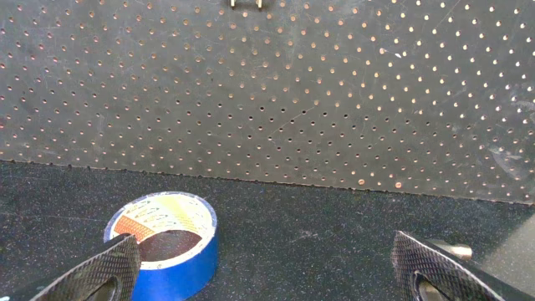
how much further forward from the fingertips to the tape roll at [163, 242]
approx. 11.0 centimetres
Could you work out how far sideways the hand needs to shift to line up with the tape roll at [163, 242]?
left 11.7 centimetres
